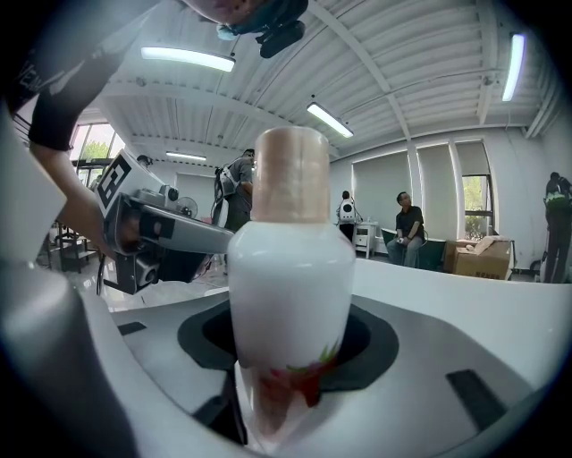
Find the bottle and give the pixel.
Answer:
(291,268)

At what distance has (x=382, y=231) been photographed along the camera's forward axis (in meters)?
2.584

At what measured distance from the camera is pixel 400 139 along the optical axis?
7.848ft

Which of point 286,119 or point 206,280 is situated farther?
point 286,119

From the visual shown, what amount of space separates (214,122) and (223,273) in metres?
3.401

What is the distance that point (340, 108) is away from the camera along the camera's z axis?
6.971 ft

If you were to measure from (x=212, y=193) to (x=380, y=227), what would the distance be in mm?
6147

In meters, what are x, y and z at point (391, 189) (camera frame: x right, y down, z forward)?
(2.814, -1.020, 3.009)

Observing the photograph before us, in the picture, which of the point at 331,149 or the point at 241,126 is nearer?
the point at 241,126

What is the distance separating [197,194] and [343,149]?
5.617 m

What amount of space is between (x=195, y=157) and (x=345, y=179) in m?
4.886

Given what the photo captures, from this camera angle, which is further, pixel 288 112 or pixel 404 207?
pixel 288 112

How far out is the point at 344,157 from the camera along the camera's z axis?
3997 mm

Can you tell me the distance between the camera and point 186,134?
2.836m

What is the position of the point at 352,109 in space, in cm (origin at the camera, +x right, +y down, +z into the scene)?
(135.8, -242.3, 209.2)

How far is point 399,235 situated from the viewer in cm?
186.3

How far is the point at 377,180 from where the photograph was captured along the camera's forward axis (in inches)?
129.78

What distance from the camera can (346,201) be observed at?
2942 millimetres
